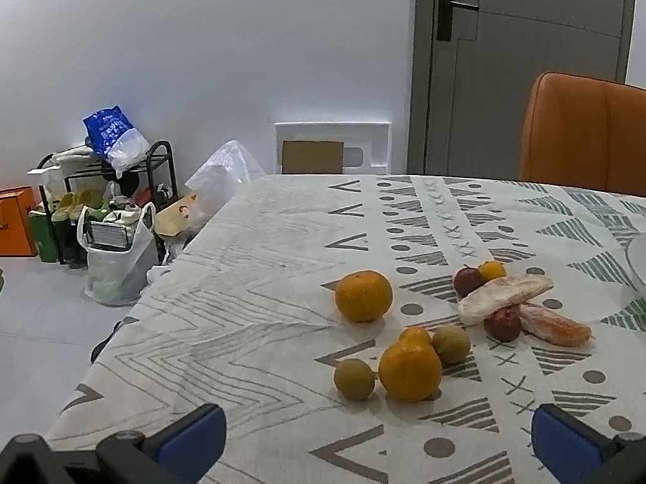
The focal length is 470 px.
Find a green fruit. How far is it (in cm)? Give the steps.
Pixel: (352, 375)
Opposite edges: (333, 379), (375, 379)
Apparent span = 375 - 333 = 42 px
Actual span: about 2.6 cm
Distance = focal length * actual span / apparent span = 470 * 2.6 / 42 = 29.1 cm
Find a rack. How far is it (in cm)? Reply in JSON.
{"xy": [161, 152], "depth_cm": 178.7}
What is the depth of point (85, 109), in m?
1.678
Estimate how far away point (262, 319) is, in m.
0.363
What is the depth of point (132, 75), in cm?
162.2
